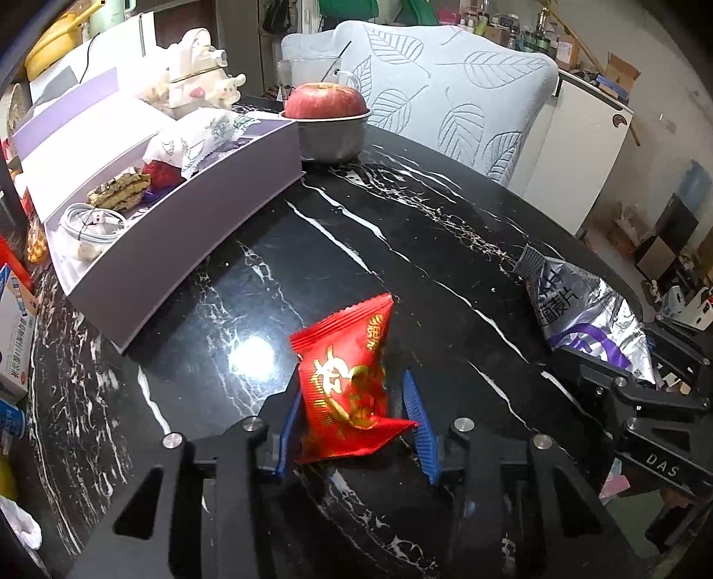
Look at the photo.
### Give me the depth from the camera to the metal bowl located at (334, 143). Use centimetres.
The metal bowl located at (334, 143) sits about 22 cm away.

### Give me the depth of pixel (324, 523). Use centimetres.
Pixel (324, 523) sits about 9 cm away.

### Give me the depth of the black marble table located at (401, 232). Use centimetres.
The black marble table located at (401, 232) sits about 19 cm away.

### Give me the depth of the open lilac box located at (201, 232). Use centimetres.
The open lilac box located at (201, 232) sits about 16 cm away.

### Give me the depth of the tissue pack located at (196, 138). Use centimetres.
The tissue pack located at (196, 138) sits about 16 cm away.

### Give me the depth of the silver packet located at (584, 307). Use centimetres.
The silver packet located at (584, 307) sits about 11 cm away.

